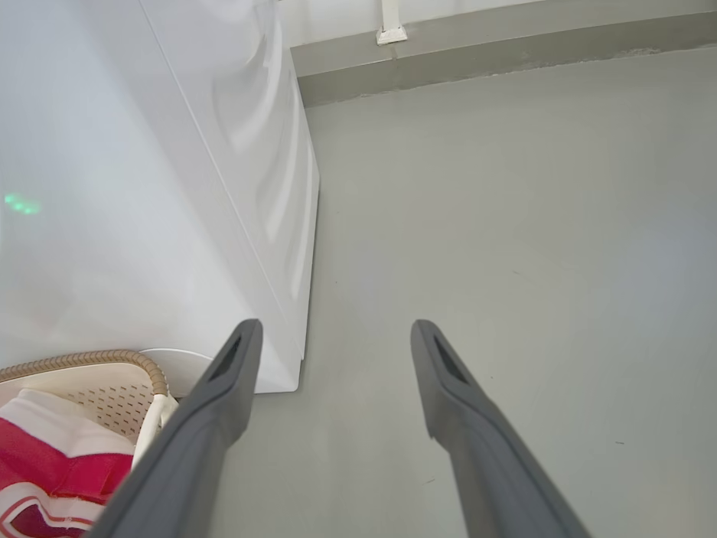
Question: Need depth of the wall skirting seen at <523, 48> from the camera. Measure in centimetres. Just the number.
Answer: 86.2

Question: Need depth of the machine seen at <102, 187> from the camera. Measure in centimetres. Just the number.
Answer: 20.3

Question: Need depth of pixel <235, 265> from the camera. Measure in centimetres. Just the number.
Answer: 26.7

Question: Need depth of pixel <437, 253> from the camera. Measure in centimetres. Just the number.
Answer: 54.1

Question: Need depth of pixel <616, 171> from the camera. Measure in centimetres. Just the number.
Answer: 60.3

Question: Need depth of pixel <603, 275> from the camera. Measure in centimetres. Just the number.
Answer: 47.2

